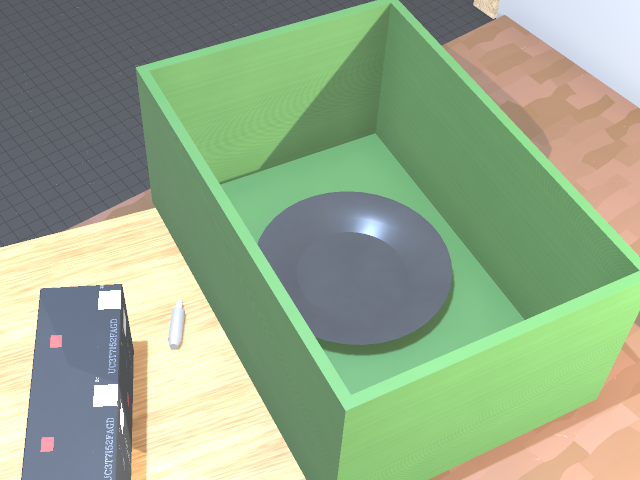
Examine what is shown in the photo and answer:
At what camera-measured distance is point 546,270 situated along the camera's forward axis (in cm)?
82.7

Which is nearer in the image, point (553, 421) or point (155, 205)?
point (553, 421)

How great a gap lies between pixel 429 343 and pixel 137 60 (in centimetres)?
187.5

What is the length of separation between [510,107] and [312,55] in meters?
0.278

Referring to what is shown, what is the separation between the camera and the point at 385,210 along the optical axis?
3.114 feet

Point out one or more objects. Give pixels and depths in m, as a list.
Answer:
- plate (358, 266): 0.916 m

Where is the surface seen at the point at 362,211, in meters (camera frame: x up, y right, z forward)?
(0.028, 0.042, 0.951)

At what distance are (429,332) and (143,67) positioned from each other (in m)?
0.344

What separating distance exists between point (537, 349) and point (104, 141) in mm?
1811

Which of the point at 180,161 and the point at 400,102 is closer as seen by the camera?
the point at 180,161

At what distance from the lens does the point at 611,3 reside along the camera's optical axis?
1.060m

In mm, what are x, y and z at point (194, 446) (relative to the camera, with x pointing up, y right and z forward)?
(-168, -102, 791)

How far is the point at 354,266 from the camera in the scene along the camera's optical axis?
916 mm

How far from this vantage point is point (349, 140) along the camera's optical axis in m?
1.032

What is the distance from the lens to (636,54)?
3.493 ft

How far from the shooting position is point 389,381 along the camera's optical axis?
2.101ft

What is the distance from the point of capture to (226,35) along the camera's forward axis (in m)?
2.644

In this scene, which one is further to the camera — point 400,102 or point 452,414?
point 400,102
